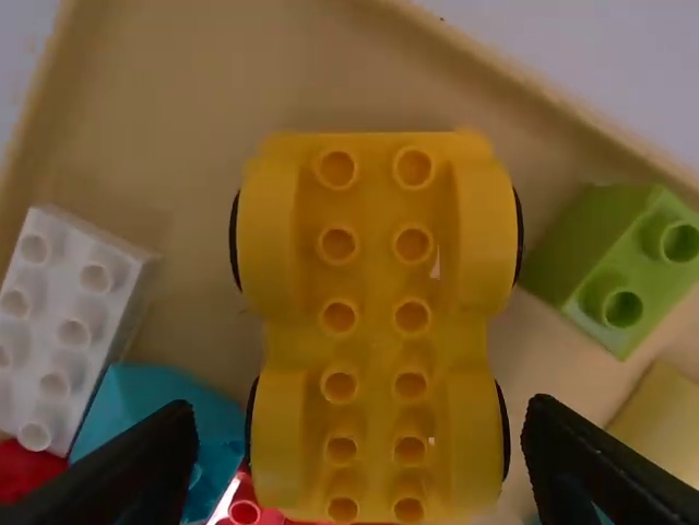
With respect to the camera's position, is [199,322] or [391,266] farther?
[199,322]

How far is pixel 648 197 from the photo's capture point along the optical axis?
92 millimetres

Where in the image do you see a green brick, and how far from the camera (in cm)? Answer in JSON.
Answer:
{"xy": [617, 268], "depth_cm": 9.3}

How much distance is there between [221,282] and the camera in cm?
12.5

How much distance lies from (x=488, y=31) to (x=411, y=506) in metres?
0.117

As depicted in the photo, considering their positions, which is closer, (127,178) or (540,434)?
(540,434)

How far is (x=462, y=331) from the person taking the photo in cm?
8.1

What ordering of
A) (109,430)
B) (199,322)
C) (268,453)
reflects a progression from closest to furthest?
(268,453)
(109,430)
(199,322)

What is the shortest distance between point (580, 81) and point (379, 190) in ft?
0.253

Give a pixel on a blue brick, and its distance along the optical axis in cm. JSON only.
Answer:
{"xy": [140, 396], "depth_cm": 11.0}

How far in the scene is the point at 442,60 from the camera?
111 mm

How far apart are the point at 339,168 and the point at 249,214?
1.8cm

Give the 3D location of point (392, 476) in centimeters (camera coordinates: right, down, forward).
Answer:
(0.7, 4.2, 8.4)

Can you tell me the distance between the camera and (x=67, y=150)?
0.121 m

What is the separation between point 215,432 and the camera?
0.112 m

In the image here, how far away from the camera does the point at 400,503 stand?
0.084 m

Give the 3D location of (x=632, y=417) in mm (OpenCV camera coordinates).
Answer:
(79, 43, 121)

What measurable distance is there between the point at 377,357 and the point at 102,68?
0.356 ft

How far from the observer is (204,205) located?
0.402ft

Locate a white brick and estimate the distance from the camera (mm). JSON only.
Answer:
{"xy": [66, 327], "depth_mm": 111}

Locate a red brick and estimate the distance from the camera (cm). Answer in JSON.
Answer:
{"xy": [247, 509], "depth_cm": 12.3}
